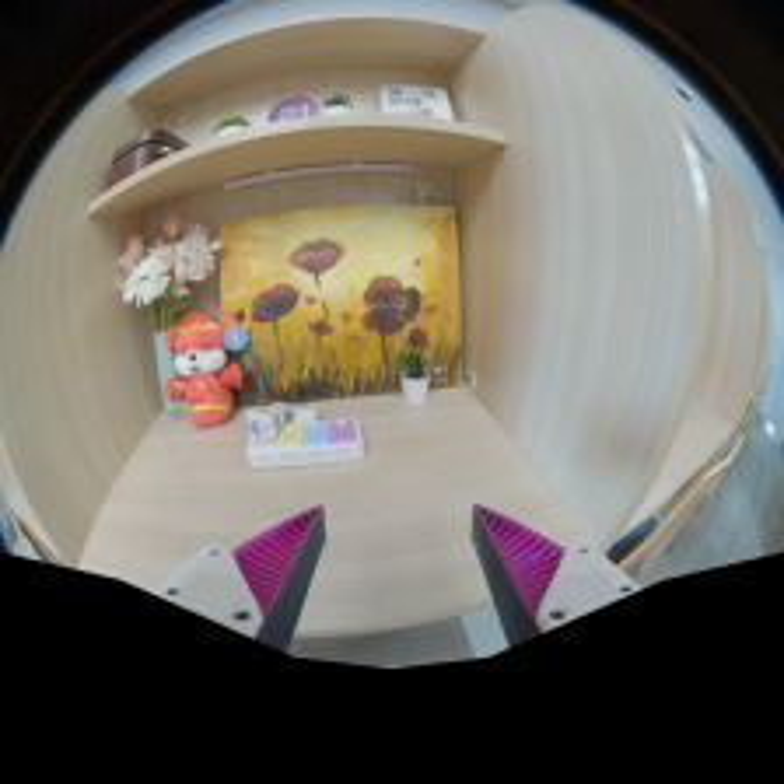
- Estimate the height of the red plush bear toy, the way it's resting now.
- 20.3 centimeters
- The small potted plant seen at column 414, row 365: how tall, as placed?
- 12.7 centimeters
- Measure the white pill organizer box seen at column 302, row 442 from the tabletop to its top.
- 4.0 centimeters
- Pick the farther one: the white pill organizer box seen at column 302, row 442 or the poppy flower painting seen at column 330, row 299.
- the poppy flower painting
